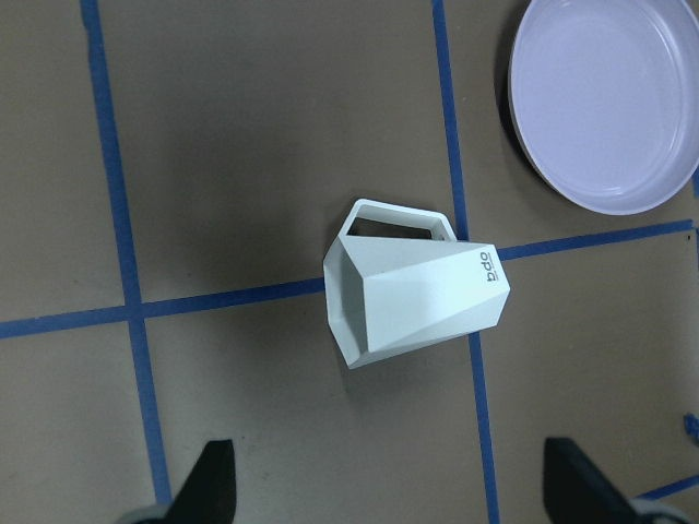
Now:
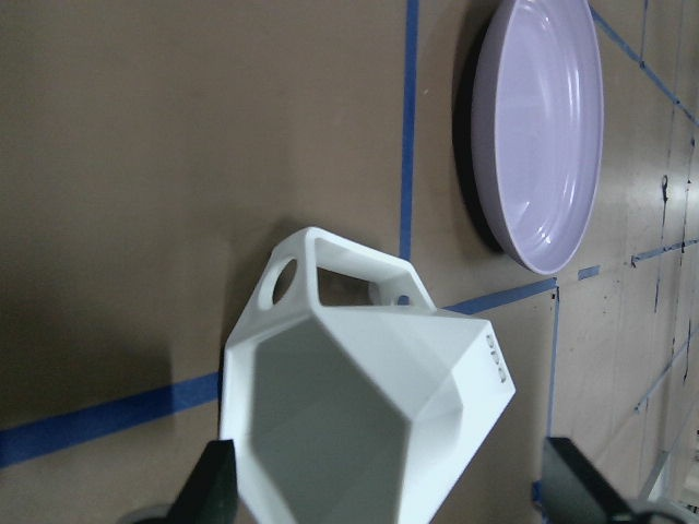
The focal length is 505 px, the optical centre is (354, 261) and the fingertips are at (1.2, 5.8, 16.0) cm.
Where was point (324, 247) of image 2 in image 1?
[374, 209]
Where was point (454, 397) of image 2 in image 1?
[416, 276]
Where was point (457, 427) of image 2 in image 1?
[417, 293]
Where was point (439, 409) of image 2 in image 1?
[397, 279]
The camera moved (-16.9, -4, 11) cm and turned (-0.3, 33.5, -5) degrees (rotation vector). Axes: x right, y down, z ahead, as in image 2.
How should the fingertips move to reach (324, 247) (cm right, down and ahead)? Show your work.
Match in image 1: (374, 209)
Lens distortion: small
With the camera's turn undone = (374, 209) rotated by (0.3, -33.5, 5) degrees = (54, 185)
Shift in x = 54 − 324 = -270 px
Pixels from centre = 54 − 354 = -300 px
Depth = (focal length × move right − pixels from centre × move ahead) ÷ shift = (505 × (-16.9) − (-300) × 11) ÷ (-270) = (-8534.5 − (-3300)) ÷ (-270) = -5234.5 ÷ (-270) = 19.4 cm
Right of the camera = (x − centre x) × depth ÷ focal length = (324 − 354) × 19.4 ÷ 505 = -1.2 cm
Down from the camera = (y − centre y) × depth ÷ focal length = (247 − 261) × 19.4 ÷ 505 = -0.5 cm
From the fingertips = (right, down, depth) − fingertips = (-1.2, -0.5, 19.4) − (1.2, 5.8, 16.0) = (-2.4, -6.3, 3.4) cm
Between the fingers? no
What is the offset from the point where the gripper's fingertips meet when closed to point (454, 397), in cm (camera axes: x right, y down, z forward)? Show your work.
Match in image 1: (416, 276)
Lens distortion: small
With the camera's turn undone = (416, 276) rotated by (0.3, -33.5, 5) degrees = (101, 266)
Shift in x = 101 − 454 = -353 px
Pixels from centre = 101 − 354 = -253 px
Depth = (focal length × move right − pixels from centre × move ahead) ÷ shift = (505 × (-16.9) − (-253) × 11) ÷ (-353) = (-8534.5 − (-2783)) ÷ (-353) = -5751.5 ÷ (-353) = 16.3 cm
Right of the camera = (x − centre x) × depth ÷ focal length = (454 − 354) × 16.3 ÷ 505 = 3.2 cm
Down from the camera = (y − centre y) × depth ÷ focal length = (397 − 261) × 16.3 ÷ 505 = 4.4 cm
From the fingertips = (right, down, depth) − fingertips = (3.2, 4.4, 16.3) − (1.2, 5.8, 16.0) = (2.0, -1.4, 0.3) cm
Between the fingers? maybe
